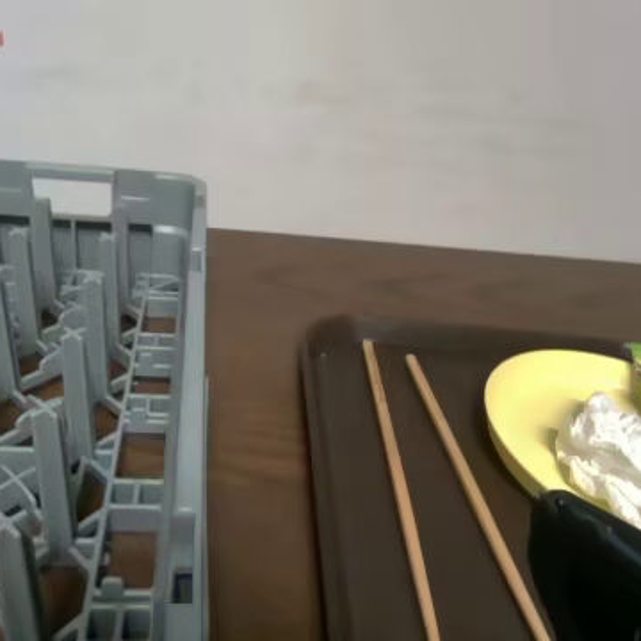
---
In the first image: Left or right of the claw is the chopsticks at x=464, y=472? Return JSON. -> {"estimate": "right"}
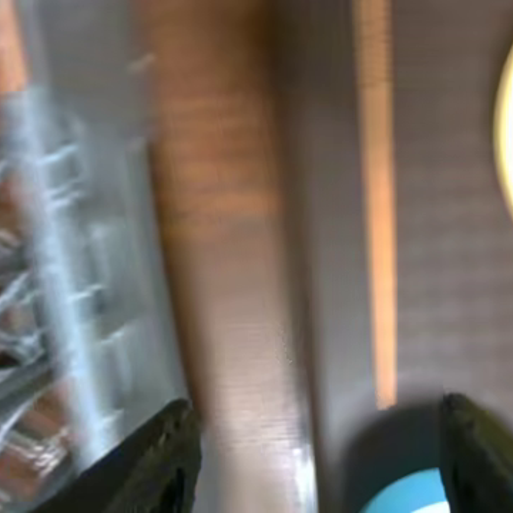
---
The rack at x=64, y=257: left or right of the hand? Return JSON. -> {"estimate": "left"}
